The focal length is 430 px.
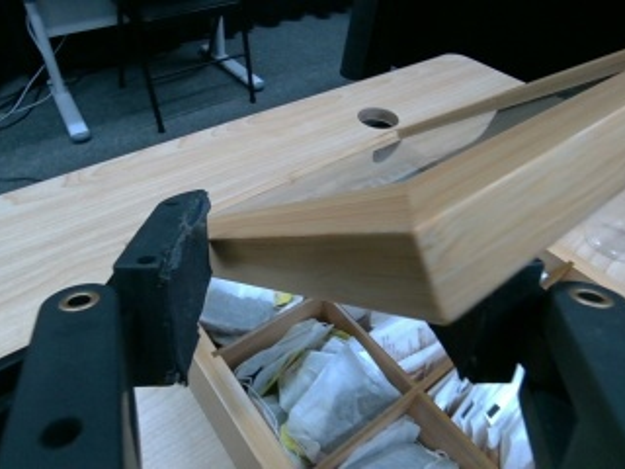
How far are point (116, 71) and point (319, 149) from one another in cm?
190.0

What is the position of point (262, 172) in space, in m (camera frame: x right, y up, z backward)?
(-0.051, 0.063, -0.429)

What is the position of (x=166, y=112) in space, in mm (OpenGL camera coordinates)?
(-610, 511, -1731)

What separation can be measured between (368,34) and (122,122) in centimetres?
101.1

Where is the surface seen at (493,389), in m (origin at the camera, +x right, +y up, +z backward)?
(0.086, -0.074, -0.208)

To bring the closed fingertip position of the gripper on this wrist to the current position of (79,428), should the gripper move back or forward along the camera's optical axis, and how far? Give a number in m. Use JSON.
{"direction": "back", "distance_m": 0.063}

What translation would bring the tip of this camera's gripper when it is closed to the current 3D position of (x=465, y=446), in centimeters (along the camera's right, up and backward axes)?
(6.4, -8.9, -7.5)

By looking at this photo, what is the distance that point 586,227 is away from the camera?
410mm

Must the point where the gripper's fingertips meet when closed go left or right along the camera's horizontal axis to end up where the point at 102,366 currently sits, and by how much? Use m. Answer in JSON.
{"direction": "left", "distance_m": 0.031}

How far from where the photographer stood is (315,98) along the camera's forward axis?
546 mm

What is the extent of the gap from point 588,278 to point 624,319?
0.228 m

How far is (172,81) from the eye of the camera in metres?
1.921

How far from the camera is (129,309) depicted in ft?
0.249

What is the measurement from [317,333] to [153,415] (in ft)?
0.390

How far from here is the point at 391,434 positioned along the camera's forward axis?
198mm

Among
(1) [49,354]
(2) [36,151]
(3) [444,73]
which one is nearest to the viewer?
(1) [49,354]

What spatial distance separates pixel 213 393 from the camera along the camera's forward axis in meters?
0.195

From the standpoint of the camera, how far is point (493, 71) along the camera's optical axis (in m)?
0.648

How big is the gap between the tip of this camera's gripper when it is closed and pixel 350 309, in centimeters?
13.0

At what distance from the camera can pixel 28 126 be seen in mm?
1592

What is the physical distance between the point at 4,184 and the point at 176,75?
0.929m

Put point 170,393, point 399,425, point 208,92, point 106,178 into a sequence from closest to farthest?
point 399,425 → point 170,393 → point 106,178 → point 208,92

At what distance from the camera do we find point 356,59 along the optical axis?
5.313 ft

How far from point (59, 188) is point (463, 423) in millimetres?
385

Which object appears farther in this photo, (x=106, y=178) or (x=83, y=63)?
(x=83, y=63)

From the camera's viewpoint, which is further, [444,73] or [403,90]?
[444,73]

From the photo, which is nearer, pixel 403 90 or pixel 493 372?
pixel 493 372
